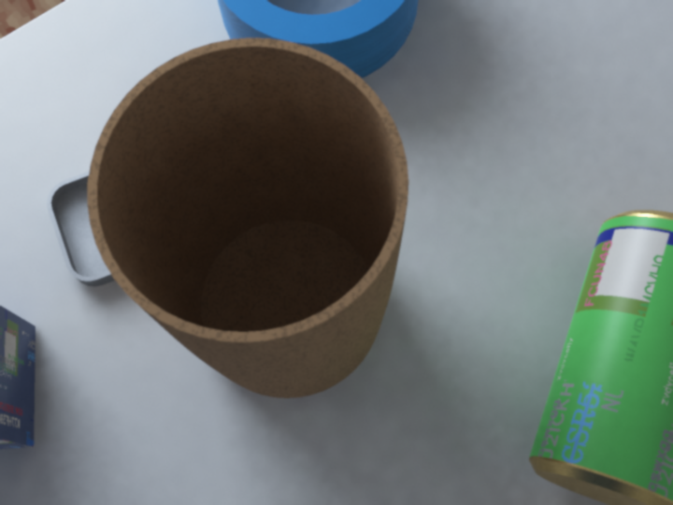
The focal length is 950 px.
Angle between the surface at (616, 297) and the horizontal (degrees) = 42
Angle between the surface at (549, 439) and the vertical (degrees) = 25
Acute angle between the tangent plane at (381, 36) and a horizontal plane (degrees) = 90
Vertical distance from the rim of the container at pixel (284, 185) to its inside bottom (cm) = 17.3
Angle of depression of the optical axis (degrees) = 74
